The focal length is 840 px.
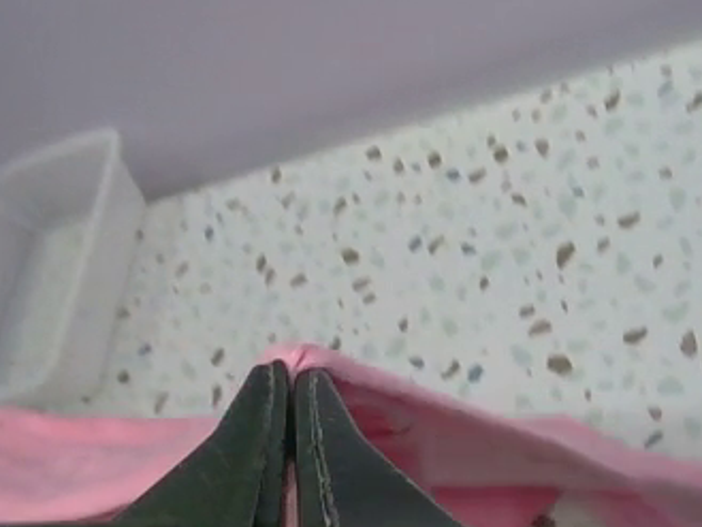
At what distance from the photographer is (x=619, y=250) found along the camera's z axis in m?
0.708

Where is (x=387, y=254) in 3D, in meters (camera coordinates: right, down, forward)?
(0.034, -0.008, 0.829)

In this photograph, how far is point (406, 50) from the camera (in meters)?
0.853

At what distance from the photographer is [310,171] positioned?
94.5 cm

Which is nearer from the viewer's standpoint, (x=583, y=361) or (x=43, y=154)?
(x=583, y=361)

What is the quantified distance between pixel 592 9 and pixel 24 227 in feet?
2.530

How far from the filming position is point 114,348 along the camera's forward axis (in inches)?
37.61

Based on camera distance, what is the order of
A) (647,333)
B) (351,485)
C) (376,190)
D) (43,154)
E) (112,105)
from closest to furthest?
(351,485) → (647,333) → (376,190) → (112,105) → (43,154)

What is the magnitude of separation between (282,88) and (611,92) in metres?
0.340

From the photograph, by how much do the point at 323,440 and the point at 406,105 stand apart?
0.831 m

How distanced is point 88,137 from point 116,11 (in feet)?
0.698

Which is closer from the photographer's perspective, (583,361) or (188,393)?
(583,361)

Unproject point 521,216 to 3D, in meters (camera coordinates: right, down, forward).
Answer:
(0.154, -0.042, 0.774)

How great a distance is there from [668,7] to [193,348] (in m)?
0.572

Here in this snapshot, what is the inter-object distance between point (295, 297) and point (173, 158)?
0.295 metres

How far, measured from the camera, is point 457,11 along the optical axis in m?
0.807

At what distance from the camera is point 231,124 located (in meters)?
0.974

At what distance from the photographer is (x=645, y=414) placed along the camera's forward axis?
63.0 centimetres

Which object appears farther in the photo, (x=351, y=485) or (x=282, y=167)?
(x=282, y=167)

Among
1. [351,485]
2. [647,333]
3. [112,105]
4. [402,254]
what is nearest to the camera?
[351,485]

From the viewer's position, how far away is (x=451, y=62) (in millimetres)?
862

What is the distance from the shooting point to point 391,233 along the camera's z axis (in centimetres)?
84.0

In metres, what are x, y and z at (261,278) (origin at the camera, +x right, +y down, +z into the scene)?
(-0.097, 0.016, 0.897)
